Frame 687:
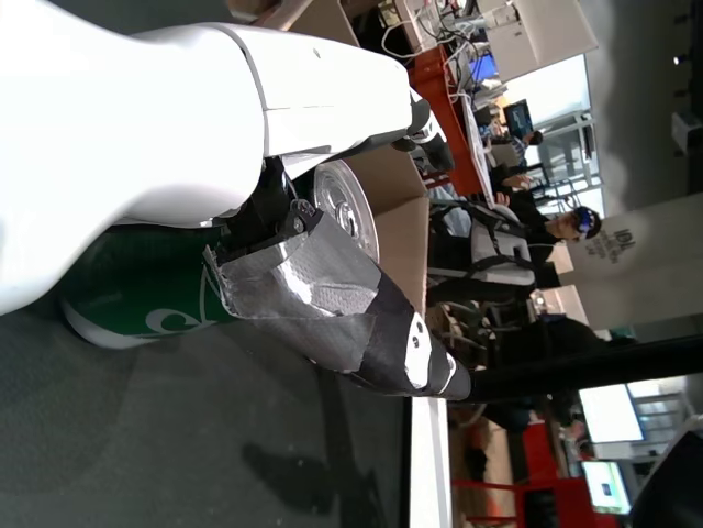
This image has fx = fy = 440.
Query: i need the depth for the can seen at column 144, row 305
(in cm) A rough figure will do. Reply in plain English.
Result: Roughly 18 cm.
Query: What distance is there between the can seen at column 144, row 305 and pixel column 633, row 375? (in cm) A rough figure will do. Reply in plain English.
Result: Around 62 cm, point to point.
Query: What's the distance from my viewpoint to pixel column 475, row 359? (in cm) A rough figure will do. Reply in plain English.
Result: Estimated at 342 cm.
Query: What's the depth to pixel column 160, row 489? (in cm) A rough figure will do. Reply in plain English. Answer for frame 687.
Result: About 21 cm from the camera.
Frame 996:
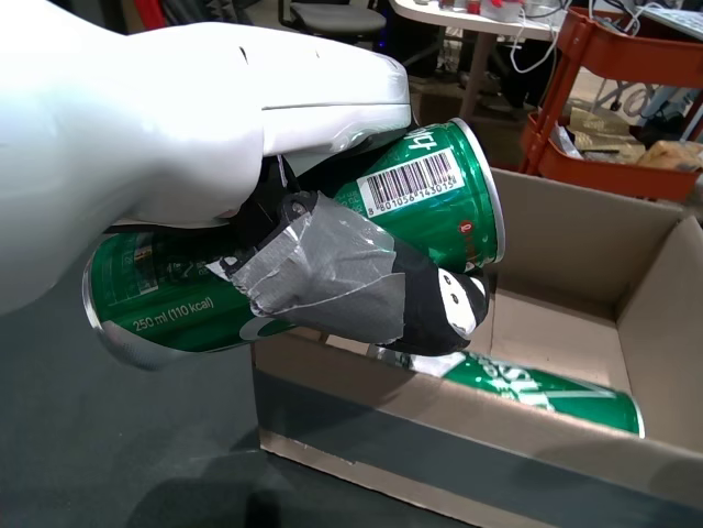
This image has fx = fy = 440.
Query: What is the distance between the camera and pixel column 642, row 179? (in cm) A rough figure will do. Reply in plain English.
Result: Approximately 116 cm.
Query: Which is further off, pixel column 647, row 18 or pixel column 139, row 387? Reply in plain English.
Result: Pixel column 647, row 18 is further away.
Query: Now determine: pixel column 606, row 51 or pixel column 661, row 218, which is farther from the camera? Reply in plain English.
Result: Pixel column 606, row 51 is farther.
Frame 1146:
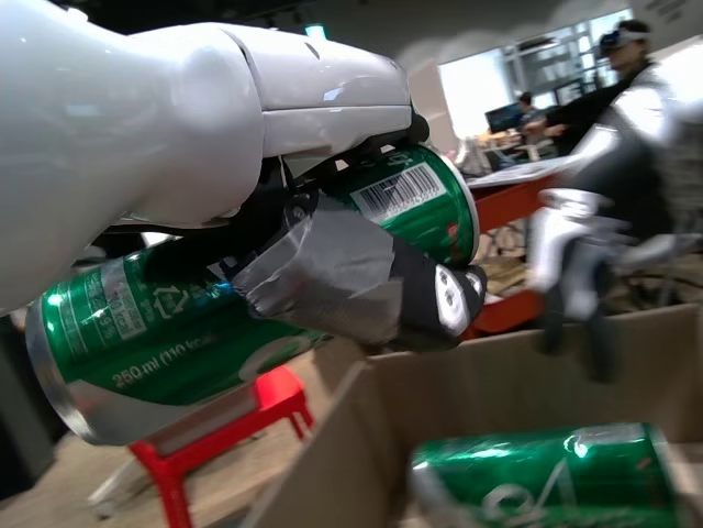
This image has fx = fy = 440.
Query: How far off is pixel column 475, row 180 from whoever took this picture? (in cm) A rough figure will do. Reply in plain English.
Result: I'd estimate 149 cm.
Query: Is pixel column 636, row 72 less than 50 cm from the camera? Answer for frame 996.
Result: nope
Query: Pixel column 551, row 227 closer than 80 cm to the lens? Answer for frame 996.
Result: yep
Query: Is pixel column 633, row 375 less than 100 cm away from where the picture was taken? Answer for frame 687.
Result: yep
